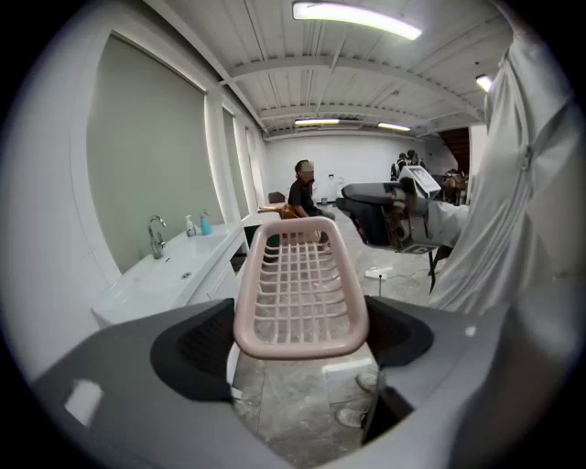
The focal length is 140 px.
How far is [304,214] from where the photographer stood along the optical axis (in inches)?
67.95

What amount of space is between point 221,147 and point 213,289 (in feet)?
5.960

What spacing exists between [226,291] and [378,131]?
5.829 m

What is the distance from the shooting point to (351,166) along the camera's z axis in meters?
4.235

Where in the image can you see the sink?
(161, 274)

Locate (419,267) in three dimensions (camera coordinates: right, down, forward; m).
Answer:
(1.615, 0.405, 1.364)

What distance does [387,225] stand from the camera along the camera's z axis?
0.209 m

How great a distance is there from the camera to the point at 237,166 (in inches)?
97.03

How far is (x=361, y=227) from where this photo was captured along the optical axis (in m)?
0.229

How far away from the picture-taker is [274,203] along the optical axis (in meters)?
3.082

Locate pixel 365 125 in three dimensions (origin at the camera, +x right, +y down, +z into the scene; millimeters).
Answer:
(2354, -3554, 3432)

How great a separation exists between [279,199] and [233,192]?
144.0cm

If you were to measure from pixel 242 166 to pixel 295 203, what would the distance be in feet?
5.557

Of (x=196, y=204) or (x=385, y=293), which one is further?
(x=196, y=204)

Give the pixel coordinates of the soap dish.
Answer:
[299,288]

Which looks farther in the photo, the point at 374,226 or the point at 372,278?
the point at 372,278

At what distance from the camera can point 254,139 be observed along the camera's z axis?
9.722 ft

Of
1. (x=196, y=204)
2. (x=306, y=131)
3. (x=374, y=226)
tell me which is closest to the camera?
(x=374, y=226)

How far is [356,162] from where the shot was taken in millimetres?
4168
